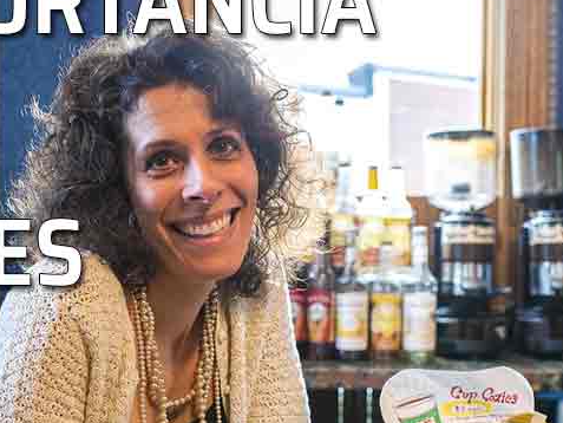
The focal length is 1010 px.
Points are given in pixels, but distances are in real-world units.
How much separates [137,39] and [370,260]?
4.88 feet

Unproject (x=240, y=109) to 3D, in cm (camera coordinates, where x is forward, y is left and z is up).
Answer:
(130, 5, 13)

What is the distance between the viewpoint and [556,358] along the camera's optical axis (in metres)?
2.67

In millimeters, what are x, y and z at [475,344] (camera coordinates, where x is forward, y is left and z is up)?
(2682, -508, -350)

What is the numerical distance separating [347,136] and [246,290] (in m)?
1.64

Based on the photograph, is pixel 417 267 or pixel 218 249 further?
pixel 417 267

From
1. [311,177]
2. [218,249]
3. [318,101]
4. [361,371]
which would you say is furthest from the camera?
[318,101]

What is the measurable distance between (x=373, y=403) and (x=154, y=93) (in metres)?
1.82

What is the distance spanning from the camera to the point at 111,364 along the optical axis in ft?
3.89

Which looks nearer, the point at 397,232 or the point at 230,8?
the point at 230,8

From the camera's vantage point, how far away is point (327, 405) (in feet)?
9.63

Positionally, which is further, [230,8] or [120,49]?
[230,8]

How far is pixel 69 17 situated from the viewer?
4.45 feet

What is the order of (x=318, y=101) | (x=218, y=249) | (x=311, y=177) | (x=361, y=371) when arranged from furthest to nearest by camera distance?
(x=318, y=101)
(x=361, y=371)
(x=311, y=177)
(x=218, y=249)

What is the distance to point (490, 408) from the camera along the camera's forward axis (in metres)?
1.13

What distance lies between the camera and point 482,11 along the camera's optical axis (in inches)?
125

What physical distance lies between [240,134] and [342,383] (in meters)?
1.32

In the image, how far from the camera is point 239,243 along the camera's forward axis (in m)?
1.26

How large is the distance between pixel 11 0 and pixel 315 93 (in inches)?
36.8

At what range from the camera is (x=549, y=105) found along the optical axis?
3.10m

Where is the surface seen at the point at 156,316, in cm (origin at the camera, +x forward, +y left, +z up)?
(133, 17, -14)

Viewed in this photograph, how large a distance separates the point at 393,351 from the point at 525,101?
93cm

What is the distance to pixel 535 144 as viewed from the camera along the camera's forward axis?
2.81 metres
